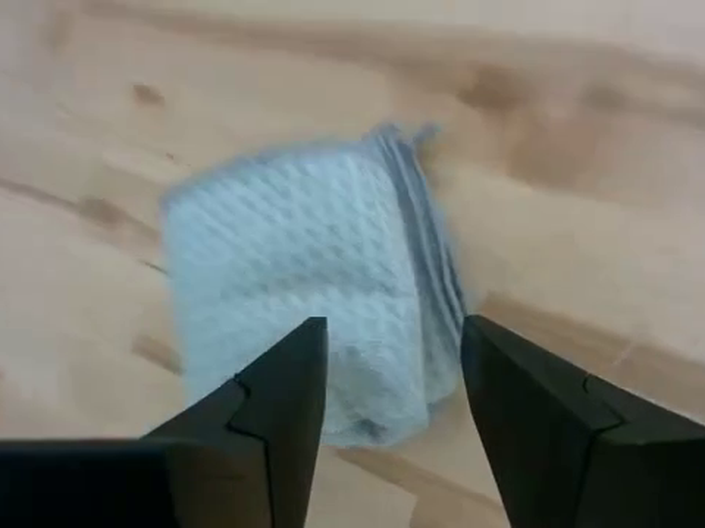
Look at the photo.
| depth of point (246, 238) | 16.2 cm |
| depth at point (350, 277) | 15.3 cm |
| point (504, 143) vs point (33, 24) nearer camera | point (504, 143) |
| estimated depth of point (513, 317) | 18.0 cm |
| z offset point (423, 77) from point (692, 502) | 15.2 cm |
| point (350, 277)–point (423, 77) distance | 9.9 cm |
